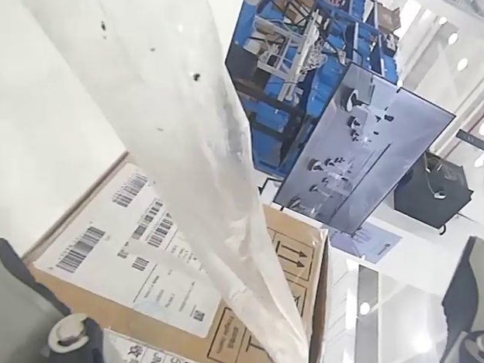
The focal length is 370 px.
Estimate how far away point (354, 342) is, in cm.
552.9
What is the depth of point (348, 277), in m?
5.714
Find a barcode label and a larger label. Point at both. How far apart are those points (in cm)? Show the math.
Barcode label: pixel (76, 254), depth ~ 19.8 cm
Larger label: pixel (124, 249), depth ~ 21.2 cm
Offset across the image ~ 2.1 cm
Depth offset = 21.2 - 19.8 = 1.4 cm
Total distance = sqrt(offset across the image**2 + depth offset**2) = sqrt(2.1**2 + 1.4**2) = 2.5 cm
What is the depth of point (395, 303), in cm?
546.5
